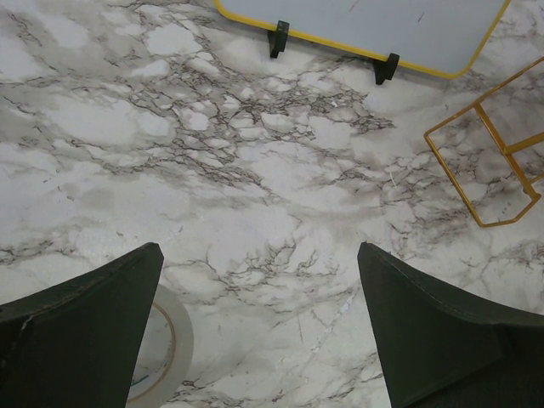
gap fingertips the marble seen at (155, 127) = 0.25 metres
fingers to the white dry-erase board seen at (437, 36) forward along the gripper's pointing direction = 0.35 metres
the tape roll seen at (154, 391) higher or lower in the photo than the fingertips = Lower
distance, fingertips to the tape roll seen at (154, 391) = 0.18 metres
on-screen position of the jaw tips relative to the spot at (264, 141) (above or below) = Below
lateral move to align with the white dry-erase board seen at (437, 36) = Right 0.21 metres
